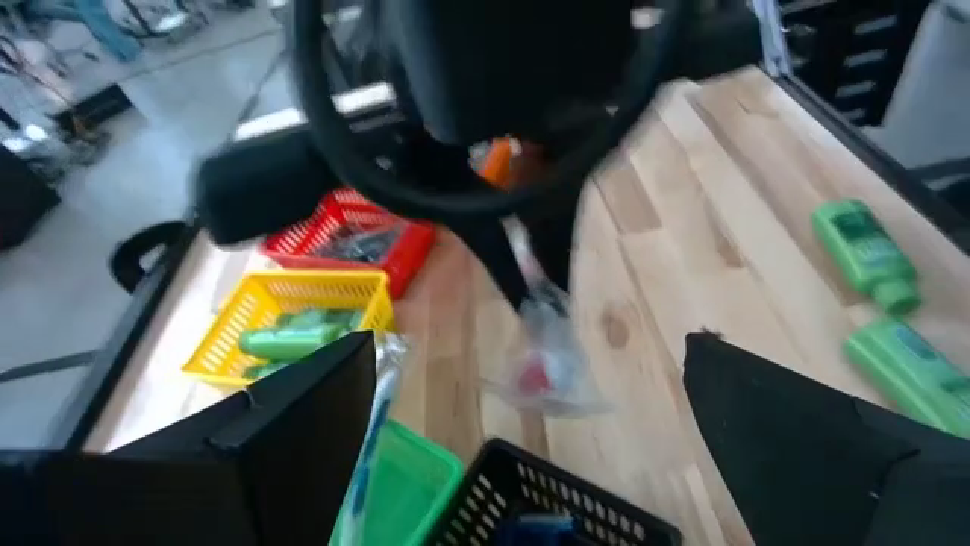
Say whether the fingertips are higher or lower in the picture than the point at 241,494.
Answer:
higher
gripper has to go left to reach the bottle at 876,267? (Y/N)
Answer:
N
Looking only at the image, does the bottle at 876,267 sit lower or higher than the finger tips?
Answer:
higher
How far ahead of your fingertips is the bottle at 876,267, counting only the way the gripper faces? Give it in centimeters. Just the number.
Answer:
22.4
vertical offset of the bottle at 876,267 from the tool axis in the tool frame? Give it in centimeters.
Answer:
5.3 down
